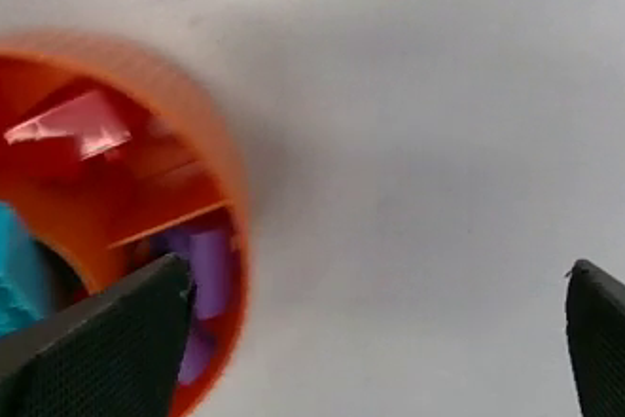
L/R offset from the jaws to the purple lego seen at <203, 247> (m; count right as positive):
-0.07
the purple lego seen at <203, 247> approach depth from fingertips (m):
0.06
